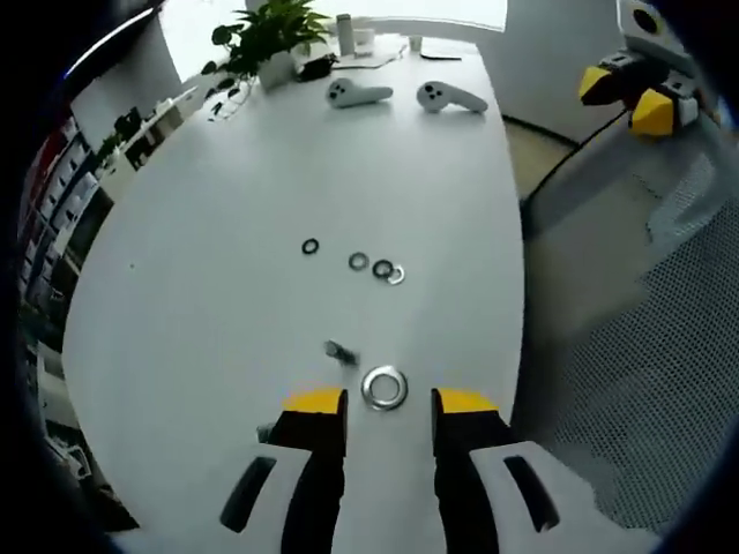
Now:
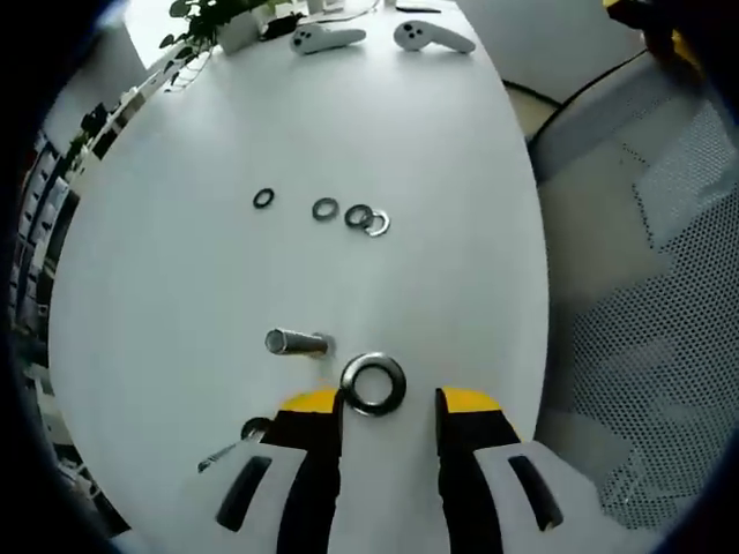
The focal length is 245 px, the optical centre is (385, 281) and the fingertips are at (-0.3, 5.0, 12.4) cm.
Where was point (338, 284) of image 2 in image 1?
[365, 317]
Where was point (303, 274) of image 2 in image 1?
[339, 308]
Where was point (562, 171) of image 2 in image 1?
[564, 219]
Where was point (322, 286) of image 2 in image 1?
[353, 318]
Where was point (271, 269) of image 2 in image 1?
[314, 303]
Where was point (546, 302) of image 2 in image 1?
[521, 337]
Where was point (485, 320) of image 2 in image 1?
[471, 347]
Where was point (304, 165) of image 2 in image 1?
[340, 221]
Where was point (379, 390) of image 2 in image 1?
[389, 392]
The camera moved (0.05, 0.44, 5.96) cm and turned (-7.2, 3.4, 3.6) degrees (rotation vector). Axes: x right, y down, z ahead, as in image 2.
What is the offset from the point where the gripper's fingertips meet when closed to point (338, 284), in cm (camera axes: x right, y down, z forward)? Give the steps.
In image 1: (365, 317)
Lens distortion: small
Without the rotation = (365, 317) rotated by (7.2, -3.4, -3.6) degrees = (352, 288)
Disparity in x = 352 - 338 = 14 px
Pixels from centre = 352 - 385 = -33 px
Depth = (focal length * move right - pixels from centre * move ahead) / disparity = (245 * 0.05 - (-33) * 5.96) / 14 = (12.25 - (-196.68)) / 14 = 208.93 / 14 = 14.9 cm
Right of the camera = (x - centre x) * depth / focal length = (338 - 385) * 14.9 / 245 = -2.9 cm
Down from the camera = (y - centre y) * depth / focal length = (284 - 281) * 14.9 / 245 = 0.2 cm
Offset = (right, down, depth) - fingertips = (-2.9, 0.2, 14.9) - (-0.3, 5.0, 12.4) = (-2.6, -4.8, 2.5) cm
Between the fingers? no
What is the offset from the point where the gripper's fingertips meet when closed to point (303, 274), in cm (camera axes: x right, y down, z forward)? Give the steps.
In image 1: (339, 308)
Lens distortion: too large to triangulate
Depth by eye: about 14.9 cm
Right of the camera: about -5.2 cm
Down from the camera: about -0.4 cm
Offset = (right, down, depth) - fingertips = (-5.2, -0.4, 14.9) - (-0.3, 5.0, 12.4) = (-4.9, -5.4, 2.5) cm
Between the fingers? no
